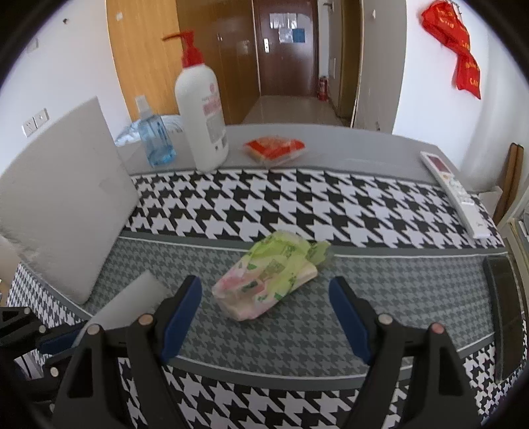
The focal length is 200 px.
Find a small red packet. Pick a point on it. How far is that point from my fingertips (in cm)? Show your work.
Where the fingertips would meet: pixel (266, 280), depth ~ 12.9 cm
Small red packet: pixel (270, 151), depth ~ 25.1 cm
Forward = object depth - fingertip depth = 25.1 - 12.9 = 12.2 cm
Right of the fingertips ~ 0.7 cm
Down from the fingertips ~ -13.2 cm
Distance = sqrt(forward**2 + right**2 + down**2) = sqrt(12.2**2 + 0.7**2 + (-13.2)**2) = 18.0 cm
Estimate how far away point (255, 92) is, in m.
2.761
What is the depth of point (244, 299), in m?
0.124
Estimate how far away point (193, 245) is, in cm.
18.7
